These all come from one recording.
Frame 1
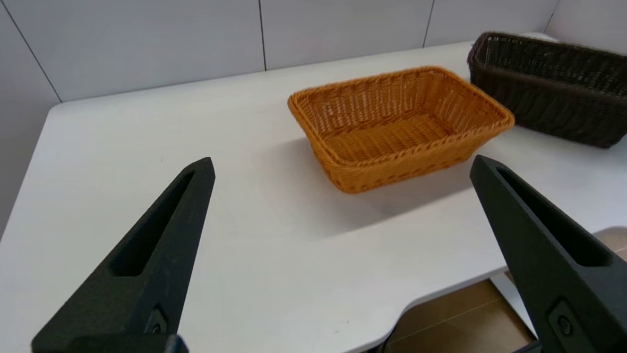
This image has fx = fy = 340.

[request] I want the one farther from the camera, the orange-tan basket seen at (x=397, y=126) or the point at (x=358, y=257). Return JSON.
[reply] {"answer": "orange-tan basket seen at (x=397, y=126)"}
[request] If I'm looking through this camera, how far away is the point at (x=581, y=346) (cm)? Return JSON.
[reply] {"answer_cm": 7.0}
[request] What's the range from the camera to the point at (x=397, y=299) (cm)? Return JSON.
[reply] {"answer_cm": 38.0}
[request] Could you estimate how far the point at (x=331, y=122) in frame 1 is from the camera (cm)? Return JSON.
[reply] {"answer_cm": 55.6}
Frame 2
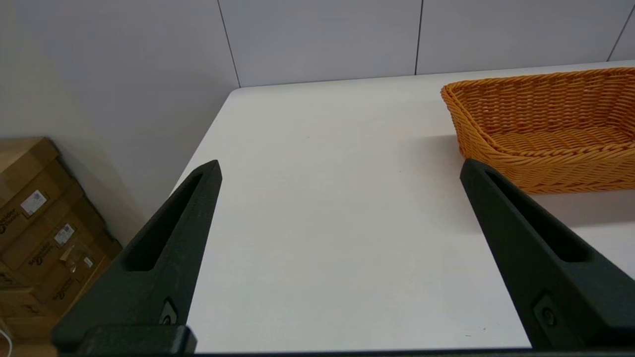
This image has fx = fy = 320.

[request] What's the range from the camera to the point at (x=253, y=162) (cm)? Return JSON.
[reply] {"answer_cm": 49.6}
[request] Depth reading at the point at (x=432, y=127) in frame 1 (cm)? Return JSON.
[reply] {"answer_cm": 58.5}
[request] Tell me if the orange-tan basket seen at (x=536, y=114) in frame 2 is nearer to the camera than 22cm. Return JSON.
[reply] {"answer": false}
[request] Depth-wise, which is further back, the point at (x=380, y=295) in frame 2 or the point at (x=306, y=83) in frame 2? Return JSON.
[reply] {"answer": "point at (x=306, y=83) in frame 2"}
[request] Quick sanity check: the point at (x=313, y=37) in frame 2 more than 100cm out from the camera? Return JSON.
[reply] {"answer": false}
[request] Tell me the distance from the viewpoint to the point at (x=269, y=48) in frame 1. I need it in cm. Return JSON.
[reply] {"answer_cm": 71.9}
